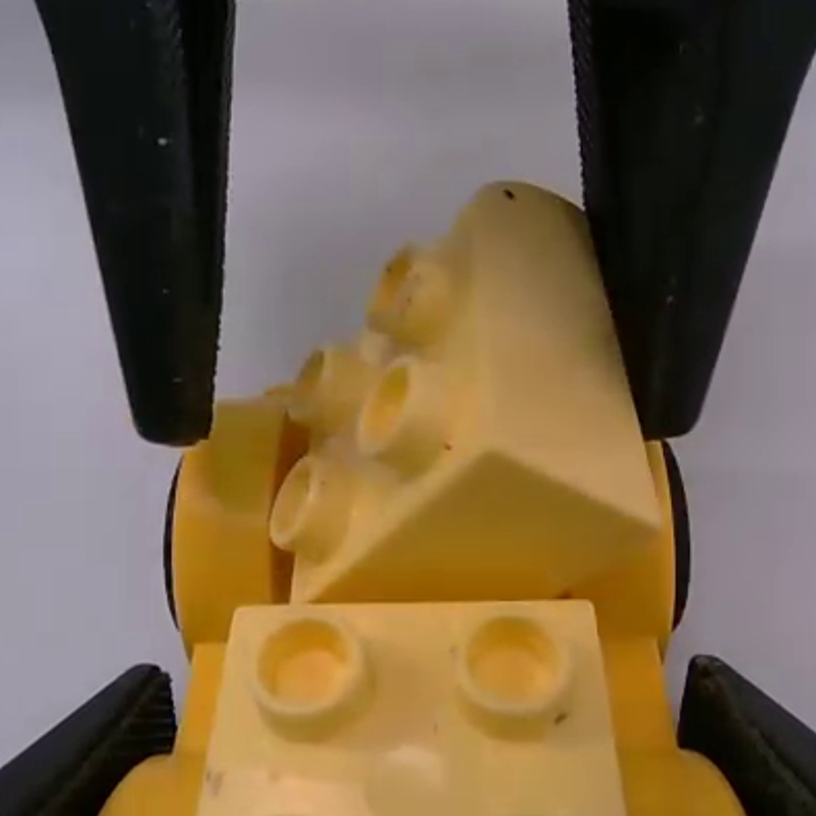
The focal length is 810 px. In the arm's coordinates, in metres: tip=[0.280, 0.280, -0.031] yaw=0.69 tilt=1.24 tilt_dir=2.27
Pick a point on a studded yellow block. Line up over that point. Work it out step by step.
Studded yellow block: at (414, 783)
Spot straight below the gripper: (423, 707)
Offset right in the image ≈ 0.000 m
Offset up in the image ≈ -0.019 m
Image right, in the arm's axes = (cos(yaw), sin(yaw)) = (cos(0.69), sin(0.69)) = (0.771, 0.637)
Image up, in the arm's axes = (-sin(yaw), cos(yaw)) = (-0.637, 0.771)
Move = offset right · image right + offset up · image up = 0.000 · (0.771, 0.637) + (-0.019) · (-0.637, 0.771) = (0.012, -0.015) m
Target = tip + move = (0.280, 0.280) + (0.012, -0.015) = (0.292, 0.265) m
Length of the move = √(0.012² + (-0.015)²) = 0.019 m
Already lined up (within 0.02 m)? 0.019 < 0.02, so yes
